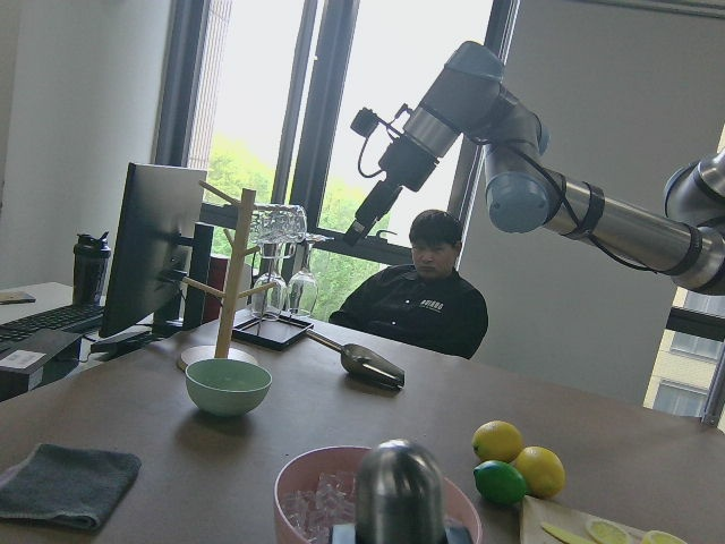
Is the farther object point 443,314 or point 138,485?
point 443,314

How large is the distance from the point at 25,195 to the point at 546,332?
2270 millimetres

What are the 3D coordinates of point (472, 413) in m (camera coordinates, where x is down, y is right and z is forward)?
(0.269, 0.214, 1.025)

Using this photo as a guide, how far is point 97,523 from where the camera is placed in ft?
1.702

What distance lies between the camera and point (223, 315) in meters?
0.979

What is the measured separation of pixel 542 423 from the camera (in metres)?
1.044

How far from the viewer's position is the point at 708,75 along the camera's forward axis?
205.6cm

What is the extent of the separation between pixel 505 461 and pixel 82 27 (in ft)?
8.010

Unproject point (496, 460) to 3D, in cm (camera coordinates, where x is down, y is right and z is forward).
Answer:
(28.3, 20.4, 80.4)

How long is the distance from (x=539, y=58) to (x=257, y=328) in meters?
1.688

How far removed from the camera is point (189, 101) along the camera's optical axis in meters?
2.990

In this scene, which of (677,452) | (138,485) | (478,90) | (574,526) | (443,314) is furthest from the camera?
(443,314)

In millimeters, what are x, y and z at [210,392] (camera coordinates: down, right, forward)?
(171, -222, 764)

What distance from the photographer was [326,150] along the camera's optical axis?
284.9cm

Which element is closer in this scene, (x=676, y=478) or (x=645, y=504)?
(x=645, y=504)

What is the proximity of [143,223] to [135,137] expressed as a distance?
201.9 centimetres

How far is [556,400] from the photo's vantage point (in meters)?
1.206

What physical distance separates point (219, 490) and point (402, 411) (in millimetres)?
415

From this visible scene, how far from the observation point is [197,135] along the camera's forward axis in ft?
10.208

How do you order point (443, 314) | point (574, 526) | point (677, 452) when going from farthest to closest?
point (443, 314) > point (677, 452) > point (574, 526)

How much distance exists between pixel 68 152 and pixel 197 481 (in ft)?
7.108

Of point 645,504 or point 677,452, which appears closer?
point 645,504

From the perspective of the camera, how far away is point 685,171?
0.977 metres
